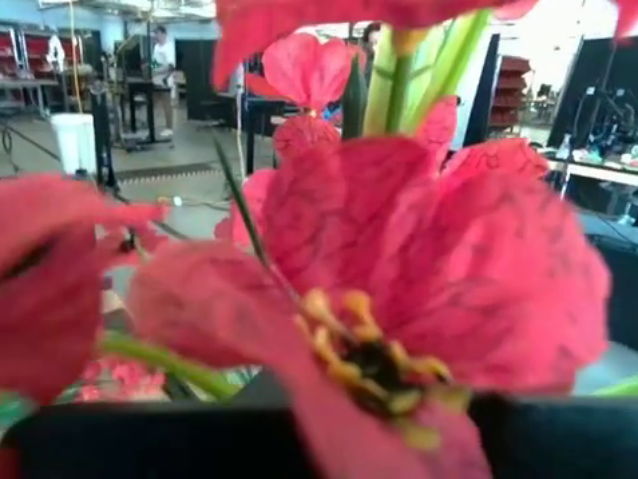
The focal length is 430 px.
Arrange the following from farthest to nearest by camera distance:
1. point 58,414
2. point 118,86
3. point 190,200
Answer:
1. point 118,86
2. point 190,200
3. point 58,414

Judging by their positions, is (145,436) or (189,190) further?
(189,190)

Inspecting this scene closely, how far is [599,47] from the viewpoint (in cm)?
334.9

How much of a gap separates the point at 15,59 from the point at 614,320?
19.700 feet

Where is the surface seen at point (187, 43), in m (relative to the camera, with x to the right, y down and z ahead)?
(-1.553, -2.317, 5.034)

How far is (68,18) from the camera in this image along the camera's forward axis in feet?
15.333

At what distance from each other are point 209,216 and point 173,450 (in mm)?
3797

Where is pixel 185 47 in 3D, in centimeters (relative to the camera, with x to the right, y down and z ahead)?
(-158.6, -227.2, 503.9)

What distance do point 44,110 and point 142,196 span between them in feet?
6.740

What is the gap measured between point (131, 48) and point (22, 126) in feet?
5.324

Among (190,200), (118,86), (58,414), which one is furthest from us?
(118,86)

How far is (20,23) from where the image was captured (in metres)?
4.593

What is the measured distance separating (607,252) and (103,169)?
4296mm

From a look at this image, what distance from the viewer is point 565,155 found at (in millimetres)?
2462

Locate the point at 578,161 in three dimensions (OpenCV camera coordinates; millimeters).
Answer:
(1396, -422, 2403)

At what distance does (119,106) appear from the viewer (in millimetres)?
5100

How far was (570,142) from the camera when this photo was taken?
2533 mm

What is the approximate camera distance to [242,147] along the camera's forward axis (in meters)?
4.353

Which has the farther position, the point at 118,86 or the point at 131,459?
the point at 118,86

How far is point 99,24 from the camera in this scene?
15.587ft

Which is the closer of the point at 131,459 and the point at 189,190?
the point at 131,459

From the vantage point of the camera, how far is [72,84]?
16.067 feet

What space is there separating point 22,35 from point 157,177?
2.204 meters
